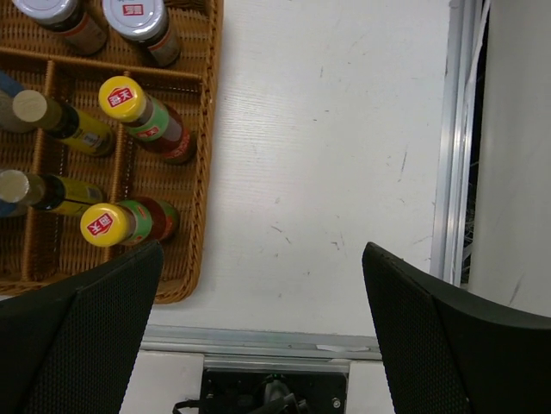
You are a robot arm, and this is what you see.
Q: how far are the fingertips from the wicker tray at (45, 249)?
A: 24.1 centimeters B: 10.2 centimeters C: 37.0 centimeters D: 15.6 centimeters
C: 37.0 centimeters
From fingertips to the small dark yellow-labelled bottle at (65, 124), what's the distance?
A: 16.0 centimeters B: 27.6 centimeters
B: 27.6 centimeters
